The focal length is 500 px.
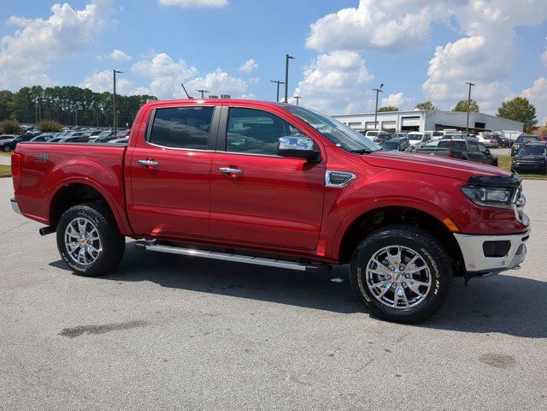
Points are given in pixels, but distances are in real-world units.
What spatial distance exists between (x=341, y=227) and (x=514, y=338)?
1652 mm

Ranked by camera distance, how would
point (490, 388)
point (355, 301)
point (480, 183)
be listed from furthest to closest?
point (355, 301), point (480, 183), point (490, 388)

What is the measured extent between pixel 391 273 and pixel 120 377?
2.33 metres

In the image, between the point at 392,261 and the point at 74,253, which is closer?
the point at 392,261

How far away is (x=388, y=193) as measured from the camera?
13.9 feet

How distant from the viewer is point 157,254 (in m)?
6.81

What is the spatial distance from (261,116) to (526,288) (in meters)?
3.38

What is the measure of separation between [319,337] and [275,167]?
1575 millimetres

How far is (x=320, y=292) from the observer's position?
5.25m

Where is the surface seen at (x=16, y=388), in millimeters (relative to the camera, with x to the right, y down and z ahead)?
(-1616, 1148, 3172)

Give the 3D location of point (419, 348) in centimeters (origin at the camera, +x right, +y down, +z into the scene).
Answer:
(112, 109, 386)

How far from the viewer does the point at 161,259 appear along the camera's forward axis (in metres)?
6.52

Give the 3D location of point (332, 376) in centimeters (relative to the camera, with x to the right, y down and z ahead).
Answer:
(39, 114, 337)

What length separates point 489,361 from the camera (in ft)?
11.9

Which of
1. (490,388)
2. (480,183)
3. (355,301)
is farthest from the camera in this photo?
(355,301)

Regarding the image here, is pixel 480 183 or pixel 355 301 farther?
pixel 355 301

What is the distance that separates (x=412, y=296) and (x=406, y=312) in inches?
6.3

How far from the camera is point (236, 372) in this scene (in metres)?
3.42

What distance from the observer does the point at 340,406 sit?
3.00 m

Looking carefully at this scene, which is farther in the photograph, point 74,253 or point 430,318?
point 74,253

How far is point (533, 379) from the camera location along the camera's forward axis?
3.34 m

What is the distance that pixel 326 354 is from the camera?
3707 mm

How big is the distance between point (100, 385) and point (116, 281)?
2.43m
